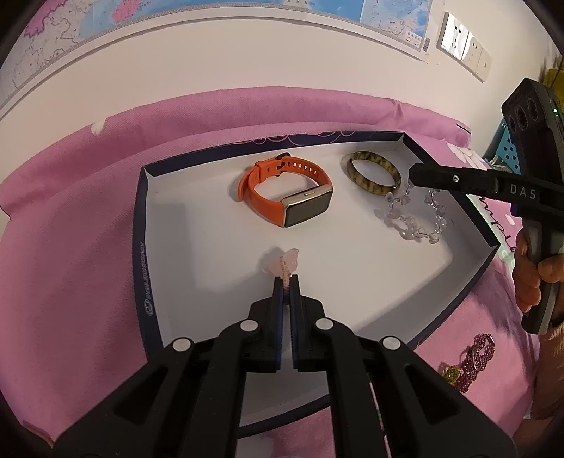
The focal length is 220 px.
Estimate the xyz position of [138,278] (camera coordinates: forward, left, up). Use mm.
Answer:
(94, 78, -27)

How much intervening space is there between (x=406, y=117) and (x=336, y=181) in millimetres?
248

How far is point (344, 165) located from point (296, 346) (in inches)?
7.26

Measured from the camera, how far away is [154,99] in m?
0.19

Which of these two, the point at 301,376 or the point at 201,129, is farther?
the point at 201,129

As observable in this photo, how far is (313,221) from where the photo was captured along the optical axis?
164mm

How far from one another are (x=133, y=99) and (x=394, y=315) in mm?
334

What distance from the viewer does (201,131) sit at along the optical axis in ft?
0.72

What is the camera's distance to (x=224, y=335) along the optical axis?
72mm

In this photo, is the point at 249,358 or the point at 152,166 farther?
the point at 152,166

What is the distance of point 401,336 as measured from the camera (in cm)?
11.7

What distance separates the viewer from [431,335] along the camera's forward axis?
0.387 feet

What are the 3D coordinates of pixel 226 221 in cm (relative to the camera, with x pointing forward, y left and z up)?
(15.4, 4.2, 0.4)

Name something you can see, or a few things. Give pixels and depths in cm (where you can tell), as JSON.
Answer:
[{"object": "white box", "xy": [169, 226], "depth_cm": 14.4}, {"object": "pink bracelet", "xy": [286, 262]}]

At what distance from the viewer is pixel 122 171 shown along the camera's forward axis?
15.9 cm

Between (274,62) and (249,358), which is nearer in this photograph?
(249,358)

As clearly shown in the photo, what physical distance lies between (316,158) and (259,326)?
0.564 feet

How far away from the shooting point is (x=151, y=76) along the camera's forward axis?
0.539 ft
